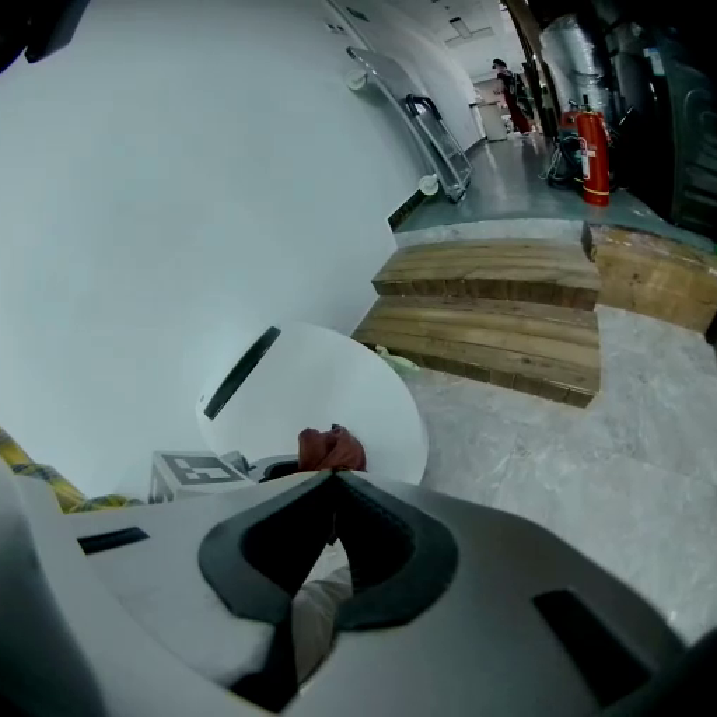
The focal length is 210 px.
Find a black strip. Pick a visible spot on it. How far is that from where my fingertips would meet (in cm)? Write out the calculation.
Where the fingertips would meet: pixel (324, 463), depth: about 10.7 cm
Black strip: pixel (255, 354), depth: about 54.1 cm
Forward = object depth - fingertip depth = 54.1 - 10.7 = 43.4 cm
Right of the fingertips: about -21.0 cm
Down from the fingertips: about -7.8 cm
Distance = sqrt(forward^2 + right^2 + down^2) = sqrt(43.4^2 + (-21.0)^2 + (-7.8)^2) = 48.8 cm
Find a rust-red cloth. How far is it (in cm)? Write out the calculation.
Position in the image: (332, 448)
Edges: (299, 448), (361, 447)
Size in the image = sqrt((361 - 299)^2 + (448 - 447)^2) = 62 px
Real size: about 7.6 cm
Distance = focal length * real size / size in the image = 210 * 7.6 / 62 = 25.7 cm
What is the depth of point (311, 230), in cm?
80.4
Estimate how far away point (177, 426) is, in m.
0.624
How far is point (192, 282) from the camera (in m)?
0.573
